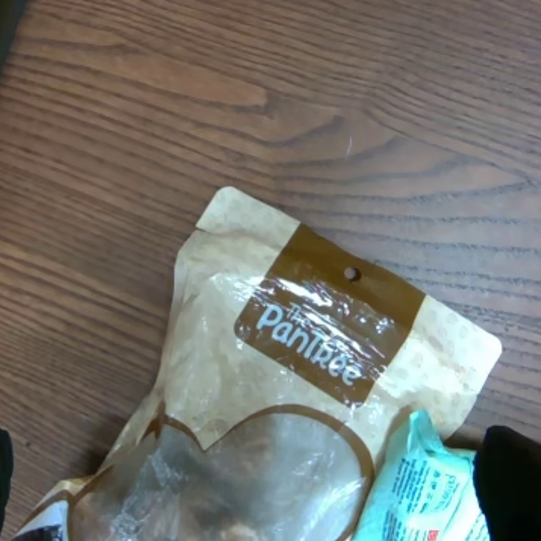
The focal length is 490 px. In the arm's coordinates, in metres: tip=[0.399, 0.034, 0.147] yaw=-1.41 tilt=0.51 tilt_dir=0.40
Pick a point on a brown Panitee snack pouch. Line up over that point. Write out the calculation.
Brown Panitee snack pouch: pixel (315, 349)
Going straight down, the gripper lands at: (272, 360)
Offset right in the image ≈ 0.019 m
Offset up in the image ≈ 0.005 m
Image right, in the arm's axes = (cos(yaw), sin(yaw)) = (cos(-1.41), sin(-1.41)) = (0.160, -0.987)
Image up, in the arm's axes = (-sin(yaw), cos(yaw)) = (0.987, 0.160)
Move = offset right · image right + offset up · image up = 0.019 · (0.160, -0.987) + 0.005 · (0.987, 0.160) = (0.008, -0.018) m
New position = tip + move = (0.399, 0.034) + (0.008, -0.018) = (0.407, 0.016) m
Length of the move = √(0.008² + (-0.018)²) = 0.01970 m
Lined up to begin with (within 0.02 m)? 0.01970 < 0.02, so yes
